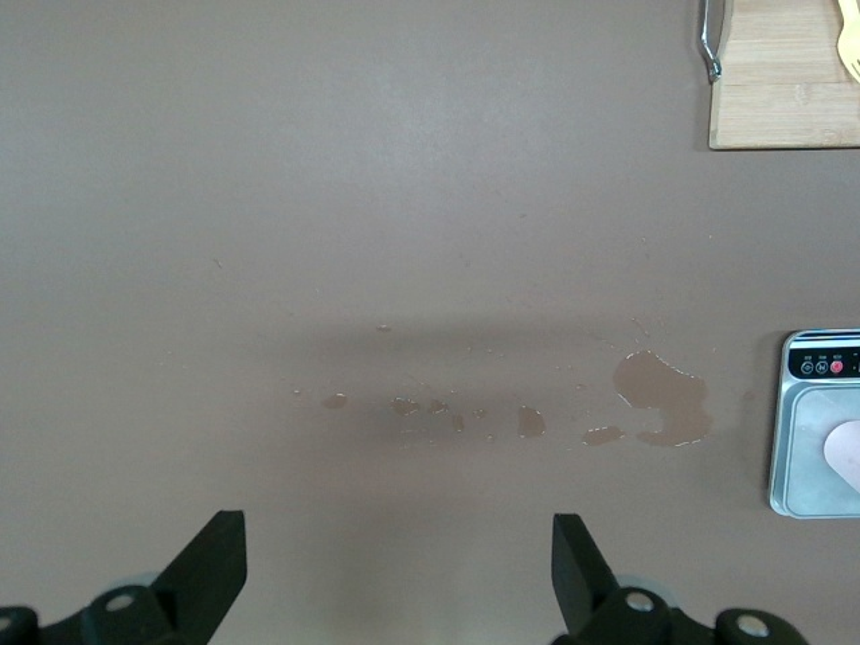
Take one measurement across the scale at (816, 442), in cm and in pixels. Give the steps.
True span ≈ 19.6 cm
Edge pixels: (814, 331), (814, 518)
Apparent span = 518 - 331 = 187 px
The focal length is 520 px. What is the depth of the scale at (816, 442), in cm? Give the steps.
Depth = focal length × true span / apparent span = 520 × 19.6 / 187 = 54.5 cm
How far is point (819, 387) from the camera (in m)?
0.51
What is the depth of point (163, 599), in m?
0.11
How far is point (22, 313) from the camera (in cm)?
53.9
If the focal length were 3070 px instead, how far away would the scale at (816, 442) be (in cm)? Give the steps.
Depth = focal length × true span / apparent span = 3070 × 19.6 / 187 = 321.8 cm
